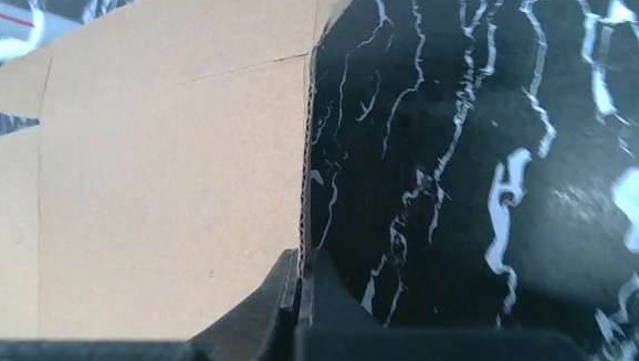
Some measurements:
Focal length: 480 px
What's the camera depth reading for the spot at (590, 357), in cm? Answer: The camera sees the spot at (590, 357) at a depth of 17.4 centimeters.
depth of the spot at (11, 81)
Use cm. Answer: From the lens, the spot at (11, 81) is about 34.5 centimeters away.
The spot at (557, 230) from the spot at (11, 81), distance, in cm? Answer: Taking depth into account, the spot at (557, 230) and the spot at (11, 81) are 36.1 centimeters apart.
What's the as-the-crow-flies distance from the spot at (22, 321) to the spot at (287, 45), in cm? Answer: As the crow flies, the spot at (22, 321) to the spot at (287, 45) is 28.1 centimeters.
